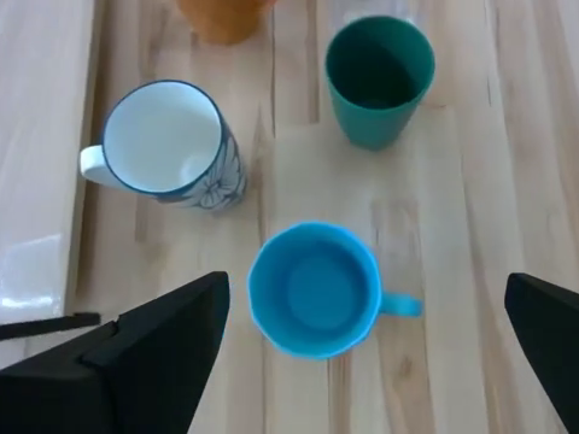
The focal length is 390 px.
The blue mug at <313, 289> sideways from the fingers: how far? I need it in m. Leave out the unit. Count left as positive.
+0.029
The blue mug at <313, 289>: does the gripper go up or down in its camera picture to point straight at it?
down
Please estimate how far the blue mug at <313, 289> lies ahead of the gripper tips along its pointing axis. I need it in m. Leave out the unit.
0.203
